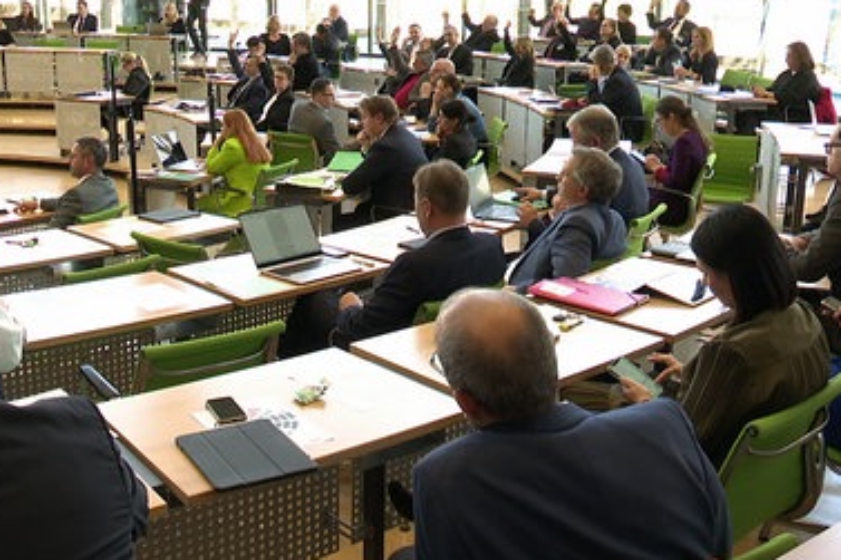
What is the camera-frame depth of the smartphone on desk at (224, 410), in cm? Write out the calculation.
Opposite edges: (207, 410), (244, 410)
Actual size across the view ≈ 10.3 cm
Apparent size = 244 - 207 = 37 px
Focal length ≈ 1010 px
Distance from the camera = focal length × actual size / apparent size = 1010 × 10.3 / 37 = 281.2 cm
